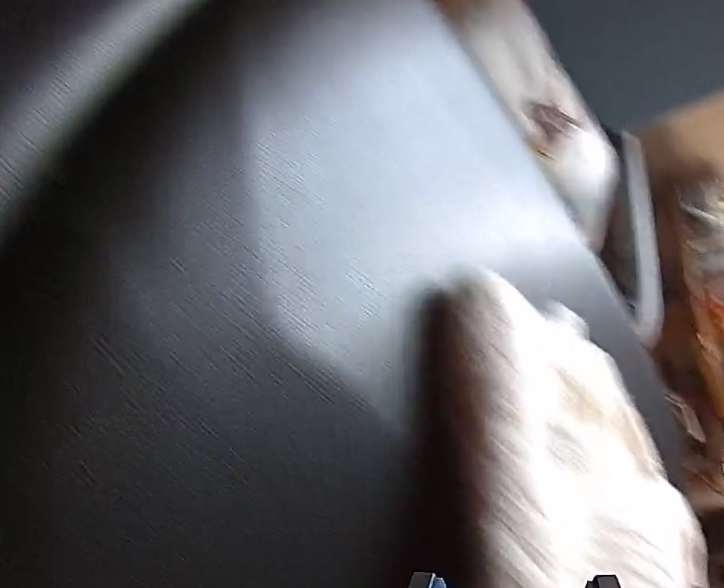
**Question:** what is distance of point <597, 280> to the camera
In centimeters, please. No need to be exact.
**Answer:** 56

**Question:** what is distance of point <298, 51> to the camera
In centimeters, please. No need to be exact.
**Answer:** 27

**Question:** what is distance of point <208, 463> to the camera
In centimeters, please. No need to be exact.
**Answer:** 18

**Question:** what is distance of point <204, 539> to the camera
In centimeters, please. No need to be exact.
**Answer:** 17

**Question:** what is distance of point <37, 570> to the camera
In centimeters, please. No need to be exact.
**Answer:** 12

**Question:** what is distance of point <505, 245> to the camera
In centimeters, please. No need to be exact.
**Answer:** 40

